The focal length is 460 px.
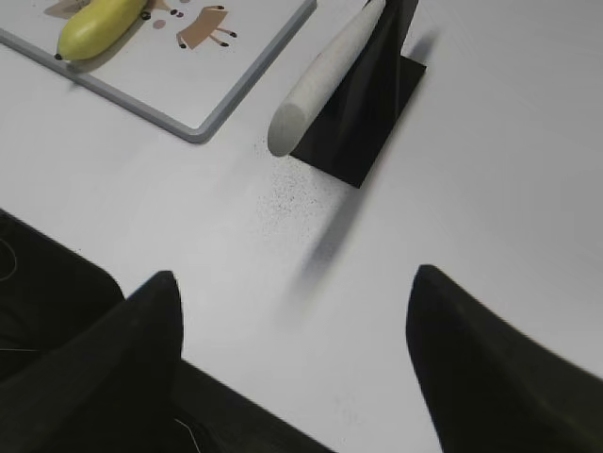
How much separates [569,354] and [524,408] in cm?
32.1

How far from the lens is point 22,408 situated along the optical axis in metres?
0.066

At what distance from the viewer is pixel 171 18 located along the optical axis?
449mm

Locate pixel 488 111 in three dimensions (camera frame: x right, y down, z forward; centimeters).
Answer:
(17.2, -9.0, 43.2)

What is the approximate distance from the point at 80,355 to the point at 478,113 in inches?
16.51

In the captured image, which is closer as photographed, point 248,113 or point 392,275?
point 392,275

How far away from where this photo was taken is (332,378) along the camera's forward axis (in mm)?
319

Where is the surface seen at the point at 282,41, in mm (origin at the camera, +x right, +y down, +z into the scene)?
(-21, -162, 451)

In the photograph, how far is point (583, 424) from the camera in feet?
0.207

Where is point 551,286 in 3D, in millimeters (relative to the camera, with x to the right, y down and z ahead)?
(192, 60, 360)

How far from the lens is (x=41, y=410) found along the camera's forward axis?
66 millimetres

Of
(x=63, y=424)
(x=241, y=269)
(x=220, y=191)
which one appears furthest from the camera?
(x=220, y=191)

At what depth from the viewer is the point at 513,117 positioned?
43.1 cm

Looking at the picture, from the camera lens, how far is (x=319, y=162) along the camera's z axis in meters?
0.385

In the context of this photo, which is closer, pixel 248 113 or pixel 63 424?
pixel 63 424

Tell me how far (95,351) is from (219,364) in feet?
0.823

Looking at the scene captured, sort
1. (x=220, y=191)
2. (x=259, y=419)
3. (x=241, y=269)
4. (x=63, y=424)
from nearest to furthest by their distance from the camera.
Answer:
(x=63, y=424) < (x=259, y=419) < (x=241, y=269) < (x=220, y=191)

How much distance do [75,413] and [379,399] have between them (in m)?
0.281

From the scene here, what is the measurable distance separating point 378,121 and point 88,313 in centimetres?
28.2

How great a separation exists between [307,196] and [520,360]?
307 mm

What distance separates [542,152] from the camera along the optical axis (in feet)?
1.363

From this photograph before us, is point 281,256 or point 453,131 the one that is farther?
point 453,131

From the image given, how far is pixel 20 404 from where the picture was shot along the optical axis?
0.220 ft
